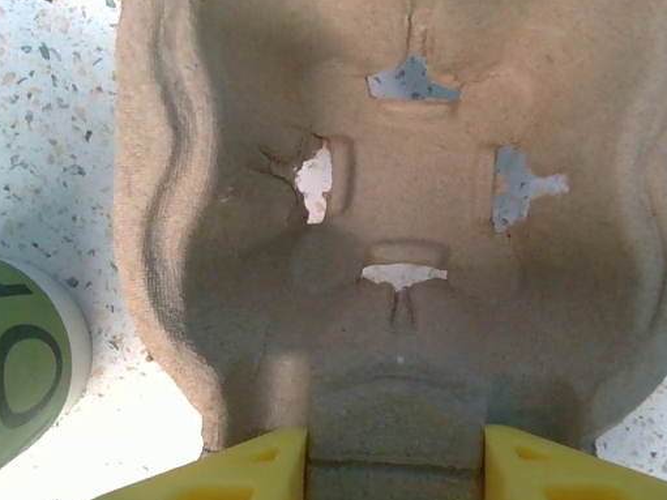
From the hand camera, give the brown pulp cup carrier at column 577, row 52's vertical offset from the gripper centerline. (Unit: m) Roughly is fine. 0.07 m up
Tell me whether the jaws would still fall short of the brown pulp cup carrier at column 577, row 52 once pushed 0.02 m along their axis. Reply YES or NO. YES
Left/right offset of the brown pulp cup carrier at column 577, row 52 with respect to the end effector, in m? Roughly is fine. 0.04 m to the right
